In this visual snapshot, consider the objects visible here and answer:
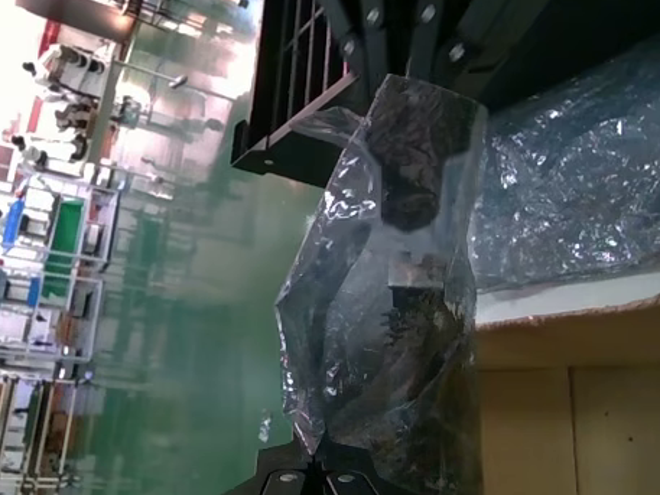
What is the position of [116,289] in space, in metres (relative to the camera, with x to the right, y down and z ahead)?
(-2.387, 0.468, 6.181)

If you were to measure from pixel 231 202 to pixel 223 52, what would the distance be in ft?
4.944

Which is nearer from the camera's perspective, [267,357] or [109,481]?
[267,357]

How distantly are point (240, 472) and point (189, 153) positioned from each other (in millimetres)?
2843

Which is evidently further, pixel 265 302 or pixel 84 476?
pixel 84 476

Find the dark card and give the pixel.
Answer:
(416, 147)

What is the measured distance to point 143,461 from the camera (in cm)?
411.4

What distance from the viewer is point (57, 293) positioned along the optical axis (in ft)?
21.180

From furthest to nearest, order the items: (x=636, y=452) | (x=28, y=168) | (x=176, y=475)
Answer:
(x=28, y=168), (x=176, y=475), (x=636, y=452)

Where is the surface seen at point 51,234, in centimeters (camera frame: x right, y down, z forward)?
(-318.9, -14.7, 625.1)

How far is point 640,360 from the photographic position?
1.215 feet

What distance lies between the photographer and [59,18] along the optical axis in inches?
277.65

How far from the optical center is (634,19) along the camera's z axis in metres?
0.397

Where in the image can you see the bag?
[387, 308]

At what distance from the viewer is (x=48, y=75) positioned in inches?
178.64

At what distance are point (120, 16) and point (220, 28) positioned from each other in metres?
3.199

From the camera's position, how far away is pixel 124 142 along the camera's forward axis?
713.9 centimetres

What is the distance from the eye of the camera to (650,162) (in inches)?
15.92

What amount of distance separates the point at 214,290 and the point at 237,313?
47.2cm
